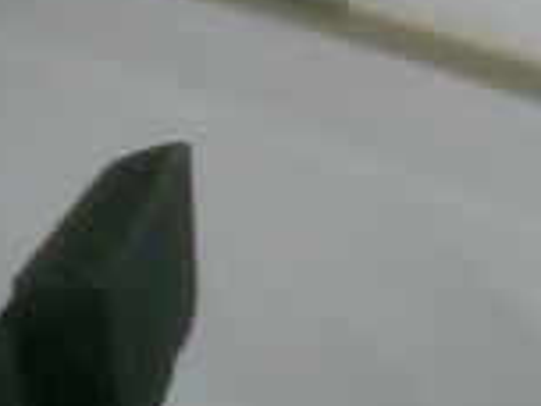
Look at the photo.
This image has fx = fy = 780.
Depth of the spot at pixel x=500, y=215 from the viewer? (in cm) Approximately 29.1 cm.
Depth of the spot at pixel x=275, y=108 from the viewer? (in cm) Its depth is about 31.5 cm.
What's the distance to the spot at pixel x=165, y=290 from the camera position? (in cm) Roughly 9.0 cm.
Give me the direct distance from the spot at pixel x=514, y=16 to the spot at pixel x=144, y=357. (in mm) I get 340 mm.
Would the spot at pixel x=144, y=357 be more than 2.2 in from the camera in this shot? yes
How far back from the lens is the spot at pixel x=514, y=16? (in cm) 37.4 cm or so.
